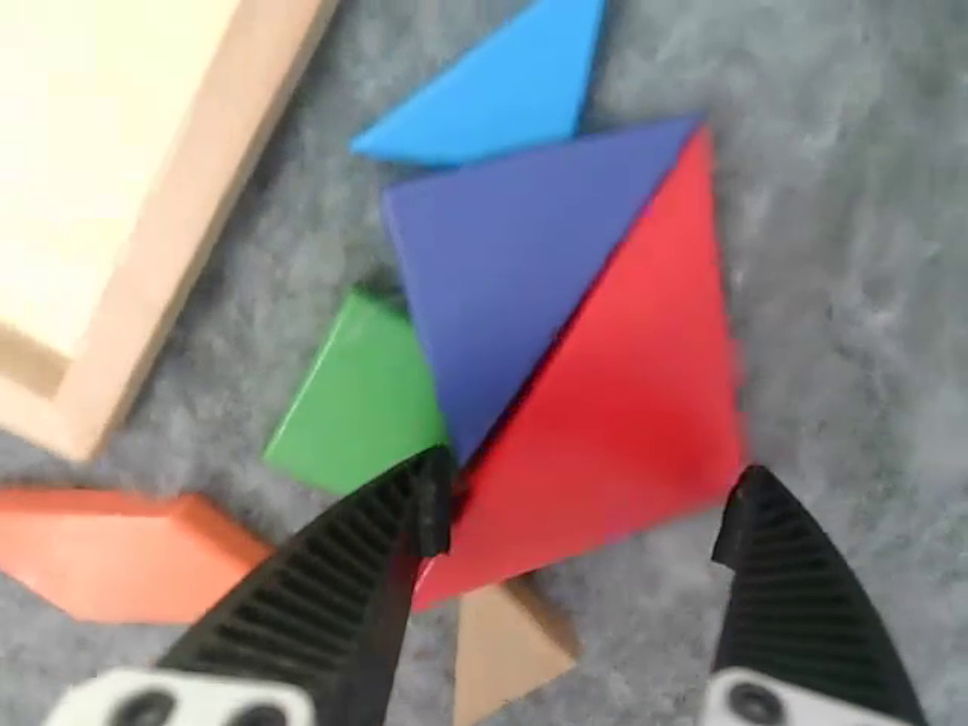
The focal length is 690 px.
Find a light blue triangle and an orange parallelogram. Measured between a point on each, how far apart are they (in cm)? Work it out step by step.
Light blue triangle: at (499, 91), depth ≈ 10.3 cm
Orange parallelogram: at (106, 552), depth ≈ 12.9 cm
Gap in the image plane ≈ 10.5 cm
Depth gap = 12.9 − 10.3 = 2.6 cm
Distance = √(gap in the image plane² + depth gap²) = √(10.5² + 2.6²) = 10.8 cm
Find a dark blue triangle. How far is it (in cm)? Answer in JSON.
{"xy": [516, 288], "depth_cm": 11.0}
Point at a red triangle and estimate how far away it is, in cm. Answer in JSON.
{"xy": [619, 407], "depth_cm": 11.8}
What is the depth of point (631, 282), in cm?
11.0
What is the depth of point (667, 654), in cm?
15.0
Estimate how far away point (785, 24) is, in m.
0.108
